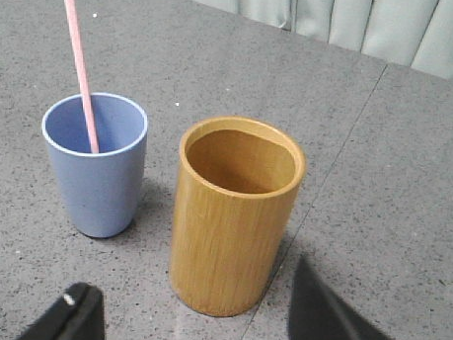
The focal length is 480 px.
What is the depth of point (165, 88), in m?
0.603
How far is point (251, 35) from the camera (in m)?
0.725
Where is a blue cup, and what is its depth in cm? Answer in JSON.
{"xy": [99, 183], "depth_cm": 35.7}
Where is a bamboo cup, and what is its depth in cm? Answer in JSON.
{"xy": [241, 167], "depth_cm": 36.4}
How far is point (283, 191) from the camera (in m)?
0.290
